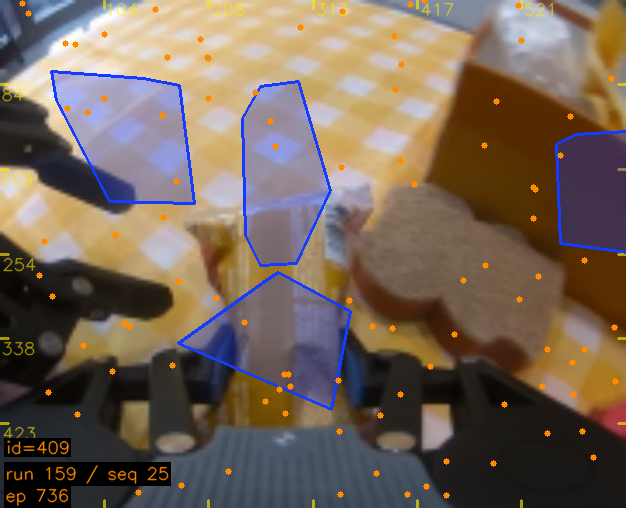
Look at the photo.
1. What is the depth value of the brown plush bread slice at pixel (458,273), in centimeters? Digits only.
18.0
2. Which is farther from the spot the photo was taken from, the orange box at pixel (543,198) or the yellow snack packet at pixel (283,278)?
orange box
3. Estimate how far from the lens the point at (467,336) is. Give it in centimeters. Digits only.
16.6
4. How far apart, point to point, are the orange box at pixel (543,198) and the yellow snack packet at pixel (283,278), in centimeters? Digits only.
13.9
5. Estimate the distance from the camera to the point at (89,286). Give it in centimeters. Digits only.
10.7
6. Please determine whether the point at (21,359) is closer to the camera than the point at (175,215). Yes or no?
yes
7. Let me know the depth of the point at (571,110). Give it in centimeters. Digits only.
12.3
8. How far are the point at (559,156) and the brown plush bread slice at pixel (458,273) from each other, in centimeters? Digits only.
7.8
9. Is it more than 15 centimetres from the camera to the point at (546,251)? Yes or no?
yes
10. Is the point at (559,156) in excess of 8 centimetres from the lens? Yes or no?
yes
